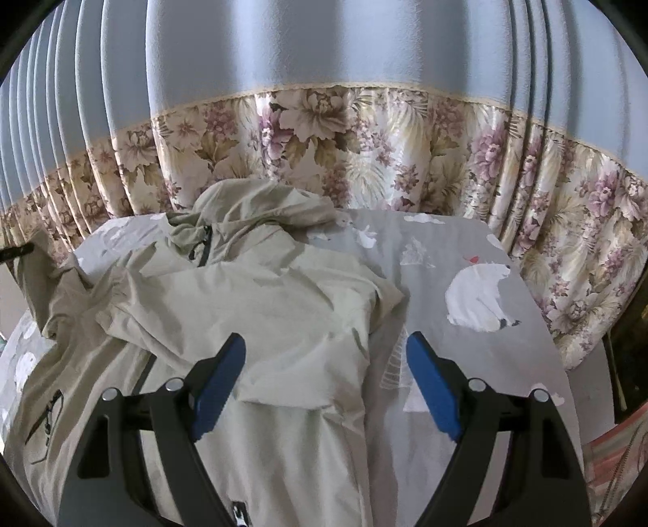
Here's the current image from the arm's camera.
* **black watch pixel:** Not found.
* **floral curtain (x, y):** (365, 138)
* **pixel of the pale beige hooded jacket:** (259, 308)
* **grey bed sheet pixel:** (454, 243)
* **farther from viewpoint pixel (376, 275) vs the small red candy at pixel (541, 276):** No small red candy in this image.
